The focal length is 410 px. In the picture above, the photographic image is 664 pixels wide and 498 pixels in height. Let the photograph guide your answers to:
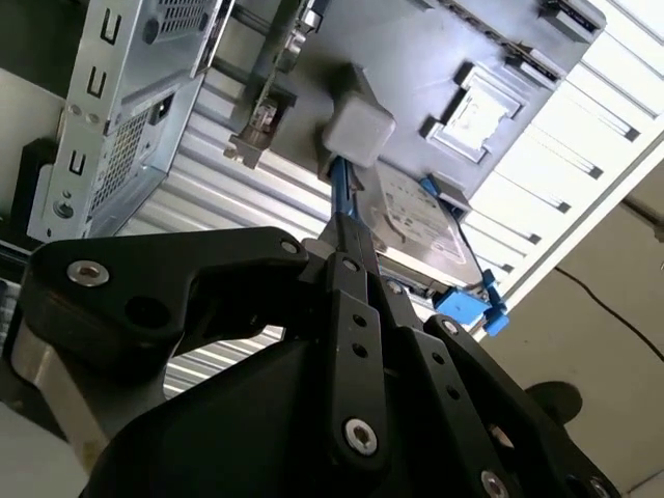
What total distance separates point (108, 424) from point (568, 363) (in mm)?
1942

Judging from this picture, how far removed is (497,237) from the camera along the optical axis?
0.402 metres

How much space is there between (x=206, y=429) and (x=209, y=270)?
0.037m

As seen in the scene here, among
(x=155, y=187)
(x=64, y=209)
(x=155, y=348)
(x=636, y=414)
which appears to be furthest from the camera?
(x=636, y=414)

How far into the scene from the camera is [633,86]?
1.075 ft

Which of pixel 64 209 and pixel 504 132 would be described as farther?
pixel 504 132

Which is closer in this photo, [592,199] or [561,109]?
[561,109]

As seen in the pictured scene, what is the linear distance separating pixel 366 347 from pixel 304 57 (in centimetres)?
27.7

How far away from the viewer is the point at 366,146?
203 millimetres

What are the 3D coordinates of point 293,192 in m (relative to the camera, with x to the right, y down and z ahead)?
(-0.035, -0.051, 0.372)

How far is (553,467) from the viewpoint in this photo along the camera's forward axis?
0.078 metres

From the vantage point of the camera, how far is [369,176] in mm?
300

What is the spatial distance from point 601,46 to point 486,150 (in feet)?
0.366

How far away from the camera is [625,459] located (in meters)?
2.057

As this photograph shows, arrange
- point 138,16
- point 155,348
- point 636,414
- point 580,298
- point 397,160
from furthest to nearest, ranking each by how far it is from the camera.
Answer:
point 636,414 > point 580,298 > point 397,160 > point 138,16 > point 155,348

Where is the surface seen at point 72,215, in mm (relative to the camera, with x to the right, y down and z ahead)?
(-121, -15, 190)

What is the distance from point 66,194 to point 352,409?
179 millimetres

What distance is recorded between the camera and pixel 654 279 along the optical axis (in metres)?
1.442

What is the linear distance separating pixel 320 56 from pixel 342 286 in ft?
0.829

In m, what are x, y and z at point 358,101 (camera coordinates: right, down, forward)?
(0.013, -0.069, 0.193)

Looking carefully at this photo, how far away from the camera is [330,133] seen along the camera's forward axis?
0.200 meters

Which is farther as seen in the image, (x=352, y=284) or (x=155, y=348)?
(x=352, y=284)

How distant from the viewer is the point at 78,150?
174 millimetres
